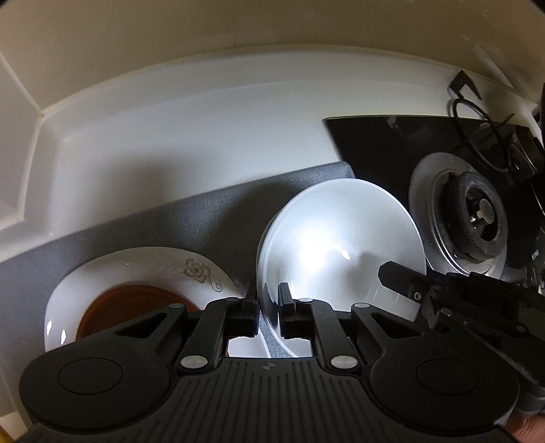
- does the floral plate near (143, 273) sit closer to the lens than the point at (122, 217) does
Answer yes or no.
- Yes.
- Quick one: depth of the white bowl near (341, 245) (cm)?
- Roughly 16.6 cm.
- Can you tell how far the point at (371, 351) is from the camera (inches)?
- Roughly 2.7 in.
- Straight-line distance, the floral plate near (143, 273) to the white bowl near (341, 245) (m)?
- Roughly 0.156 m.
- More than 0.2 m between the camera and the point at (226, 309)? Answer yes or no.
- No.
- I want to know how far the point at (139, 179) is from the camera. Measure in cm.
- Roughly 24.8 cm.
